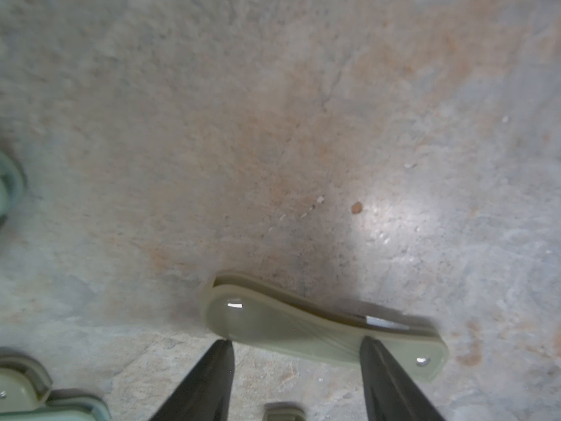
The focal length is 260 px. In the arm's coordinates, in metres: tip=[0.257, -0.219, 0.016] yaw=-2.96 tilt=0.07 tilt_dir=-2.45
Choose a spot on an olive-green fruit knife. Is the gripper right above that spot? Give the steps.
Olive-green fruit knife: pixel (299, 324)
Going straight down, the gripper lands at: (299, 348)
Gap right in the picture: about 0.000 m
Gap up in the picture: about 0.012 m
Picture right, in the arm's axes = (cos(yaw), sin(yaw)) = (cos(-2.96), sin(-2.96)) = (-0.984, -0.181)
Picture up, in the arm's axes = (-sin(yaw), cos(yaw)) = (0.181, -0.984)
Move = gap right * picture right + gap up * picture up = 0.000 * (-0.984, -0.181) + 0.012 * (0.181, -0.984) = (0.002, -0.012) m
New position = tip + move = (0.257, -0.219) + (0.002, -0.012) = (0.259, -0.231) m
Length of the move = sqrt(0.002^2 + (-0.012)^2) = 0.012 m
Lined up (within 0.02 m)? 0.012 < 0.02, so yes
